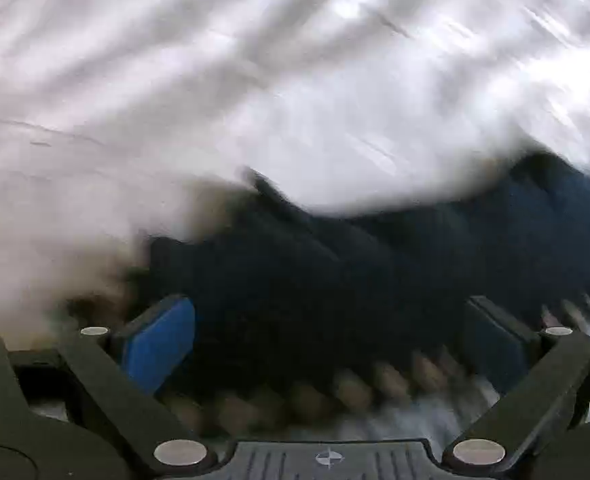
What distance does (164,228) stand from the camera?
223 millimetres

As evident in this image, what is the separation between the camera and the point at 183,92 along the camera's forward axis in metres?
0.271

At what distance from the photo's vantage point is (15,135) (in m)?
0.235

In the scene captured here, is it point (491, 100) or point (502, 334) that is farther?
point (491, 100)

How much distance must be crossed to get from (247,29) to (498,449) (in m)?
0.305

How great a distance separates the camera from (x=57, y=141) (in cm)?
23.8

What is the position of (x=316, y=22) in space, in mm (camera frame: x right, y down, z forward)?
(13, -149, 327)

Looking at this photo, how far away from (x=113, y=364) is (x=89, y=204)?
0.153 meters

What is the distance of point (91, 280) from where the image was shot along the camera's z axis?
0.658ft

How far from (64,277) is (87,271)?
0.011 metres

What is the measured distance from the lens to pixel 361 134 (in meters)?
0.276

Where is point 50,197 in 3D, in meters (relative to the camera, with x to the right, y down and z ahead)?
(-0.115, -0.018, 0.220)

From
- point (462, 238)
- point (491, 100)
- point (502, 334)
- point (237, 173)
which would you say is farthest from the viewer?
point (491, 100)

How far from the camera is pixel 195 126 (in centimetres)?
26.0

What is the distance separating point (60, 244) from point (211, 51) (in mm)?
155

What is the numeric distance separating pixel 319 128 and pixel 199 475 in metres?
0.232

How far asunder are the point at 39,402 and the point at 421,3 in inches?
15.18

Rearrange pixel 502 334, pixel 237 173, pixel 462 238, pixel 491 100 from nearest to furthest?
pixel 502 334 < pixel 462 238 < pixel 237 173 < pixel 491 100

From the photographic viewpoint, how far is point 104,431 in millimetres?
74

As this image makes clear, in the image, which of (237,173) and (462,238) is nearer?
(462,238)

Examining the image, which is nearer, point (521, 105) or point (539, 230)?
point (539, 230)

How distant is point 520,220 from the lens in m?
0.209

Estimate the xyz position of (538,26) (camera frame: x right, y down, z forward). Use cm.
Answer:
(20.7, -17.9, 36.9)
